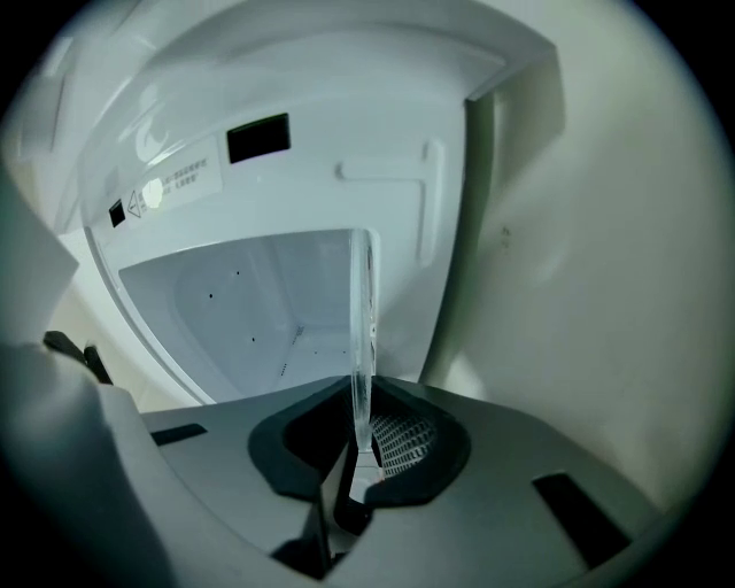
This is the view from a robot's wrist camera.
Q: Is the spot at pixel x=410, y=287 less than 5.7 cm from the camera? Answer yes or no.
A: No.
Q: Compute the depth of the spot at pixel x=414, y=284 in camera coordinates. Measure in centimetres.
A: 8.0 cm.
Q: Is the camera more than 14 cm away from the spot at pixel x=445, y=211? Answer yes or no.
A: No.
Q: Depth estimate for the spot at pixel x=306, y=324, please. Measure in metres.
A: 0.401 m.
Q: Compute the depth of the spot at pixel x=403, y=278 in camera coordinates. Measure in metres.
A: 0.091 m.
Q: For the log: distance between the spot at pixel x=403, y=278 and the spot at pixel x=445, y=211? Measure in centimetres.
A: 4.0 cm.
